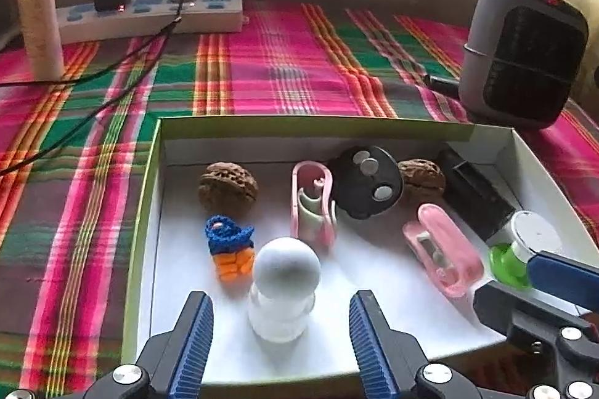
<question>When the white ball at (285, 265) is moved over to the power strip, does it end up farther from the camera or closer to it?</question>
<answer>Farther.</answer>
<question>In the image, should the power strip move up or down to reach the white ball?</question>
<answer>Down.</answer>
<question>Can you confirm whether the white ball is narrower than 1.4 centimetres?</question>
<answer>No.</answer>
